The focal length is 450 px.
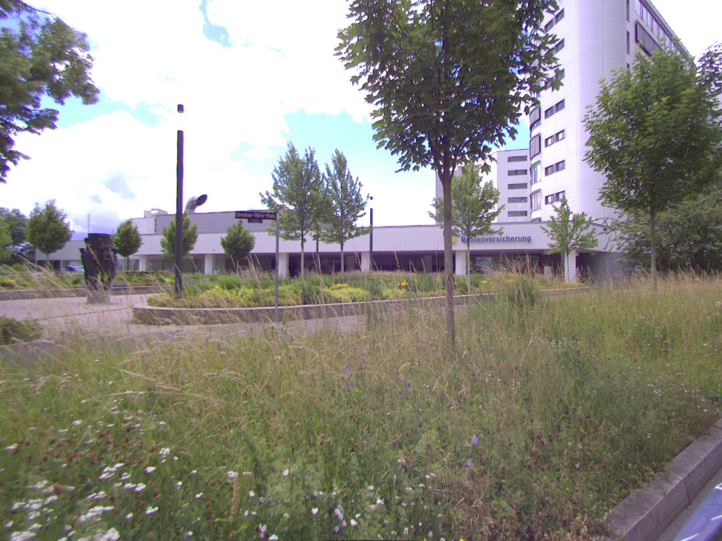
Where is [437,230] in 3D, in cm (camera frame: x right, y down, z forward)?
(738, -373, 4333)

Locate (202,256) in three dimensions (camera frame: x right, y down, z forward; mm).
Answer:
(-20176, -1766, 57493)

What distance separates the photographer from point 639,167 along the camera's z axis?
12.0 m

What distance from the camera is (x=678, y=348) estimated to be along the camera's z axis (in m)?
6.28

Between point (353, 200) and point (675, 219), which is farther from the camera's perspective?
point (353, 200)

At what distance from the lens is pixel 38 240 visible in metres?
30.6

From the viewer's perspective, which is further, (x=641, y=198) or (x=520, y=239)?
(x=520, y=239)

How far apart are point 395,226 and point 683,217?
2912cm

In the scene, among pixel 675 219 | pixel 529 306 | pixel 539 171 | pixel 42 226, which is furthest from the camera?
pixel 539 171

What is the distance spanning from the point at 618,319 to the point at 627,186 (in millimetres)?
6576

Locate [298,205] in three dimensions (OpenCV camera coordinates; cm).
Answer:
(-286, -286, 2045)

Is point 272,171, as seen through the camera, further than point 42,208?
No

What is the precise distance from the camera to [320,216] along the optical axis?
20455 mm

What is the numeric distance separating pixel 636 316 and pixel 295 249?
43.0 m

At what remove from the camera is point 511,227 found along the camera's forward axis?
135 feet

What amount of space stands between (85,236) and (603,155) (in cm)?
2294

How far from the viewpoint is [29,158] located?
38.9ft

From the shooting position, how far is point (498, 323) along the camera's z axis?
6.87 metres

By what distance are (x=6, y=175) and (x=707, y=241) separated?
75.0 ft

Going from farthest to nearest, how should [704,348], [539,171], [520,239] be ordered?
1. [539,171]
2. [520,239]
3. [704,348]

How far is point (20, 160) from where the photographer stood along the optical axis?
462 inches

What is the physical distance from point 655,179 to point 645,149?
872mm

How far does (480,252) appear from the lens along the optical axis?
161 ft
